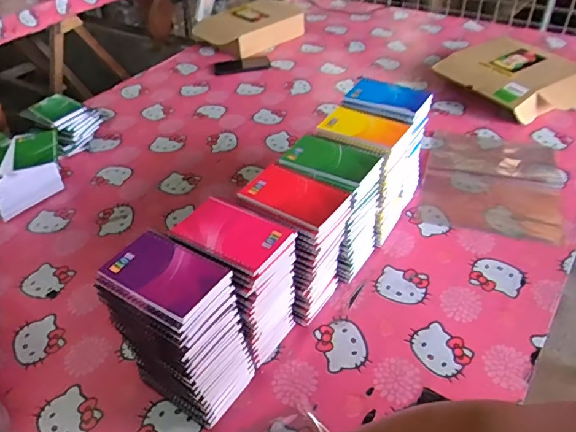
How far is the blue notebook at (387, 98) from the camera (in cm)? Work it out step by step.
Edges: (350, 89), (428, 110)
Actual size ≈ 14.0 cm
Size in pixels = sqrt((428 - 350)^2 + (110 - 89)^2) = 81 px
Focal length ≈ 470 px
Depth = focal length * actual size / size in pixels = 470 * 14.0 / 81 = 81.2 cm
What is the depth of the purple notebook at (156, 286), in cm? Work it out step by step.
Edges: (116, 255), (207, 306)
Actual size ≈ 11.7 cm
Size in pixels = sqrt((207 - 116)^2 + (306 - 255)^2) = 104 px
Depth = focal length * actual size / size in pixels = 470 * 11.7 / 104 = 52.9 cm
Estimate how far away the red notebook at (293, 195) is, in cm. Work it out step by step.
Edges: (250, 181), (341, 218)
Actual size ≈ 13.3 cm
Size in pixels = sqrt((341 - 250)^2 + (218 - 181)^2) = 98 px
Depth = focal length * actual size / size in pixels = 470 * 13.3 / 98 = 63.8 cm
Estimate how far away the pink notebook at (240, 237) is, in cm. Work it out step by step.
Edges: (170, 230), (295, 237)
Actual size ≈ 15.5 cm
Size in pixels = sqrt((295 - 170)^2 + (237 - 230)^2) = 125 px
Depth = focal length * actual size / size in pixels = 470 * 15.5 / 125 = 58.3 cm
